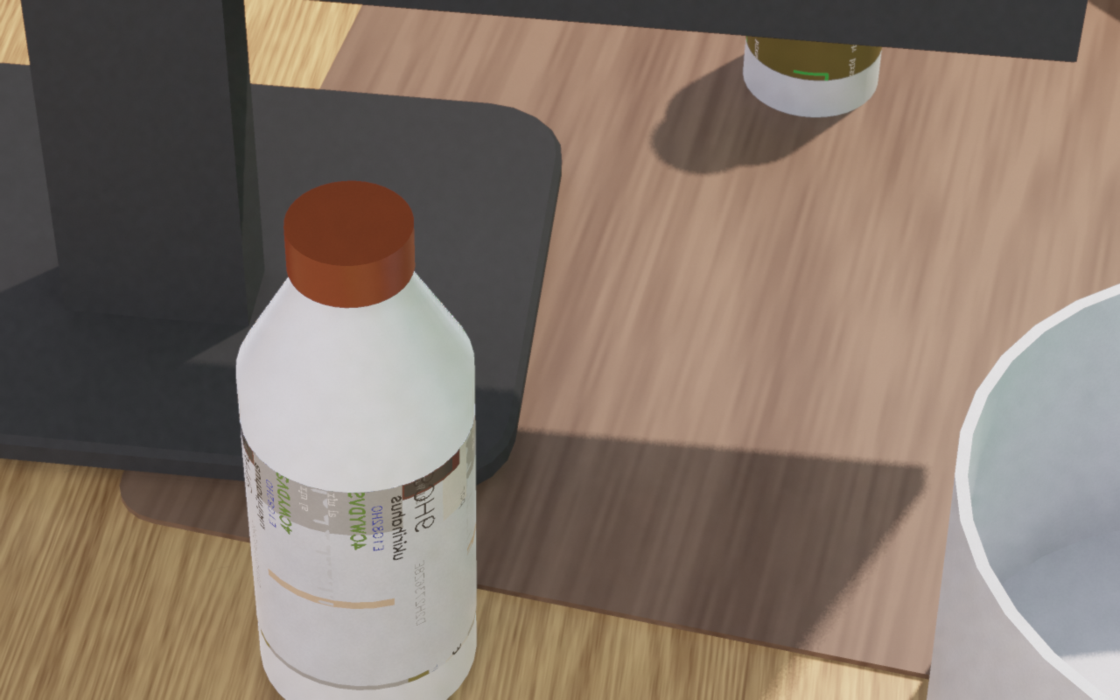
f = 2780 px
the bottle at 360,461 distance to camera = 26 inches.
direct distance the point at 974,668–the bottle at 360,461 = 6 inches.
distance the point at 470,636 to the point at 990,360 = 8 inches.
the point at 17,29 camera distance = 37 inches.
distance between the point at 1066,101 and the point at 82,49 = 13 inches.
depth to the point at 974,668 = 26 inches.
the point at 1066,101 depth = 36 inches.
